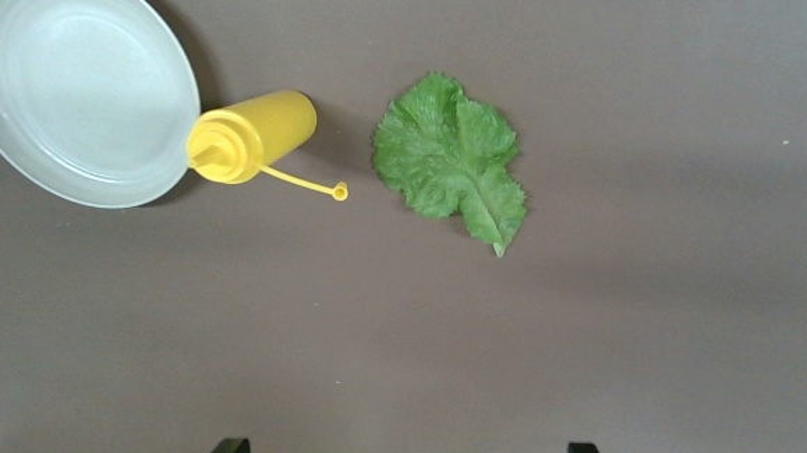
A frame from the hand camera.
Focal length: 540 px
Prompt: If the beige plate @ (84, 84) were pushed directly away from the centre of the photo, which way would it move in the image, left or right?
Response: left

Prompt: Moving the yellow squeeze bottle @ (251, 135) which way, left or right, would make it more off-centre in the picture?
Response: left

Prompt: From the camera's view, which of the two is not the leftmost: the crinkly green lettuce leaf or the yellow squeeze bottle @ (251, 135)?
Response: the crinkly green lettuce leaf

